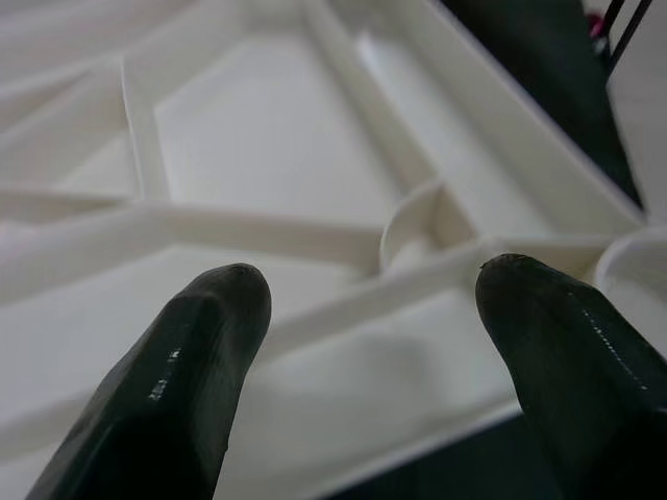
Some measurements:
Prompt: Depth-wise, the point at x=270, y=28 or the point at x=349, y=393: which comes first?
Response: The point at x=349, y=393

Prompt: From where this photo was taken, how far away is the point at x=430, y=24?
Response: 8.8 in

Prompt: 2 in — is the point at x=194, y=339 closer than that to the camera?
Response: No

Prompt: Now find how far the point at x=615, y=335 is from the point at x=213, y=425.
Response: 2.5 in

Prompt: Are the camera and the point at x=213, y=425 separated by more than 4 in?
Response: No

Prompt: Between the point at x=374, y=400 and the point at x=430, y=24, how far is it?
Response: 7.7 in

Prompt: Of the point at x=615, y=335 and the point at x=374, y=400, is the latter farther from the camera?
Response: Yes

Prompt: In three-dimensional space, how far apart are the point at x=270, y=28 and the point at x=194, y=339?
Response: 9.2 in

